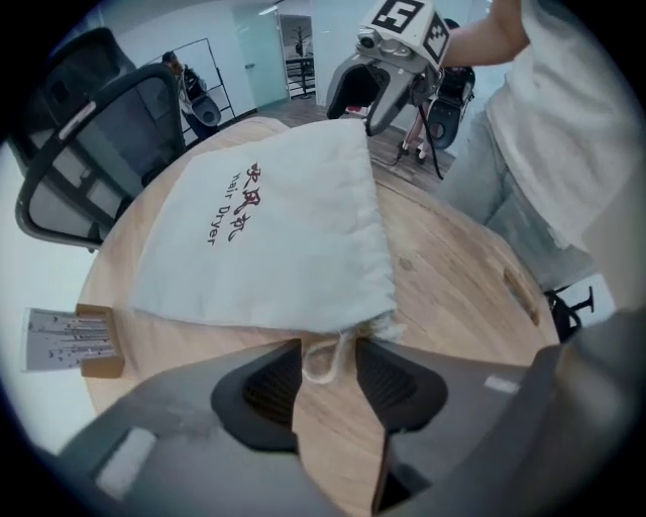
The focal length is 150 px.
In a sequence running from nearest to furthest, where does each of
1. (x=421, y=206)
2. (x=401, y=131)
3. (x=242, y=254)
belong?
(x=242, y=254), (x=421, y=206), (x=401, y=131)

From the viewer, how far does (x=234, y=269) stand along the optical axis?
0.109 m

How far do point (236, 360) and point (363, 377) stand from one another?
3.45 inches

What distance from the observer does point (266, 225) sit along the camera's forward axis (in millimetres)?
119

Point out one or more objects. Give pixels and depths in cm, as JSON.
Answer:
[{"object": "bag", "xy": [263, 233], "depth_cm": 11.6}]

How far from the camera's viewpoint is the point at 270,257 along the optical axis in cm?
10.7

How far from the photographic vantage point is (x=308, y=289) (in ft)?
0.311

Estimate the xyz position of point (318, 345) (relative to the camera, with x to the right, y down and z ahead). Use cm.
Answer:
(-0.6, 6.0, 10.1)

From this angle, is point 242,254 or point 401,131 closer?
point 242,254

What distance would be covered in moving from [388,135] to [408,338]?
238.5 centimetres

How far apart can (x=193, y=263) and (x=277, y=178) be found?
11.3 centimetres

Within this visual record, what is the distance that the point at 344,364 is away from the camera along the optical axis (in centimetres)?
9.7

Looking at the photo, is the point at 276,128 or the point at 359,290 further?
the point at 276,128

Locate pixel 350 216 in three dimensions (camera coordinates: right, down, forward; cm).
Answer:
(1.7, -3.3, 10.7)

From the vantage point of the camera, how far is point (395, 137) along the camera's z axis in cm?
156.5

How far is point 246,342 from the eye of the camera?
9.7cm

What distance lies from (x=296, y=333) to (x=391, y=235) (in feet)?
0.387

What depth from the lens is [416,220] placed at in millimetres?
145
